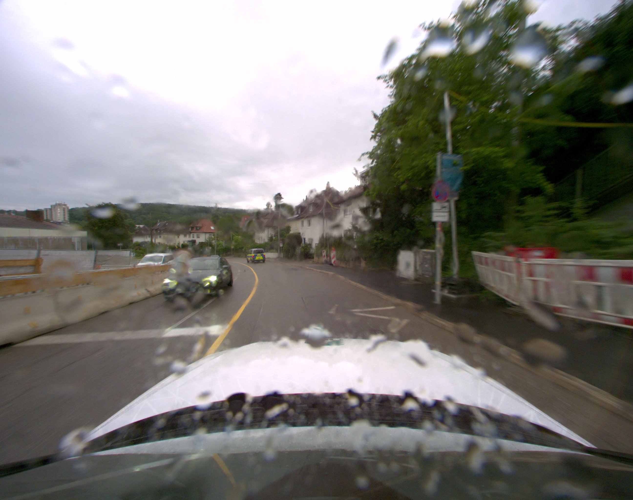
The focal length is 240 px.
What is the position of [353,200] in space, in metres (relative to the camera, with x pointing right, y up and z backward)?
(3.09, 4.58, -22.82)

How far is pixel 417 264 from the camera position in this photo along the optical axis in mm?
9858

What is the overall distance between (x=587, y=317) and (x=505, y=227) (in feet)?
15.8

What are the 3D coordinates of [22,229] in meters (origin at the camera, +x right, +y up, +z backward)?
(-30.39, 1.92, -24.13)

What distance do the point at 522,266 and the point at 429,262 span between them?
430 cm

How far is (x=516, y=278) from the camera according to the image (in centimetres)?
477

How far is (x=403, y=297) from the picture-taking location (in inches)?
280

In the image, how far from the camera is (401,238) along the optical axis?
13.7 metres

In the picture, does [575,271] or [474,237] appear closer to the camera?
[575,271]

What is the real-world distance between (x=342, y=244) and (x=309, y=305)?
13.2 meters

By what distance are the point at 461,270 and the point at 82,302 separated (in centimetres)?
1104

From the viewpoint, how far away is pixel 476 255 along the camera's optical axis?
662 cm

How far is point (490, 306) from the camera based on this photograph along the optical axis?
5785mm

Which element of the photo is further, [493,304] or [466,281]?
[466,281]

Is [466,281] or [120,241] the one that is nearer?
[466,281]

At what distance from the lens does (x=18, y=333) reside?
444 centimetres

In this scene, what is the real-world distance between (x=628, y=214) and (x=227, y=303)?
37.5 feet

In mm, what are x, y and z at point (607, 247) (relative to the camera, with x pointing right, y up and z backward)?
(5547, 15, -4577)

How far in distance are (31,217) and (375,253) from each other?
4630cm

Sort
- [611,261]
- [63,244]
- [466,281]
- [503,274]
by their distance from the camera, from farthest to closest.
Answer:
[63,244], [466,281], [503,274], [611,261]

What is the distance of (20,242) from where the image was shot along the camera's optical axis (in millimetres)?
22101

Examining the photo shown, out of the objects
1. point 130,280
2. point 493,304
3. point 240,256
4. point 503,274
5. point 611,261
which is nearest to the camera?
point 611,261

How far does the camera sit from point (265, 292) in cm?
991
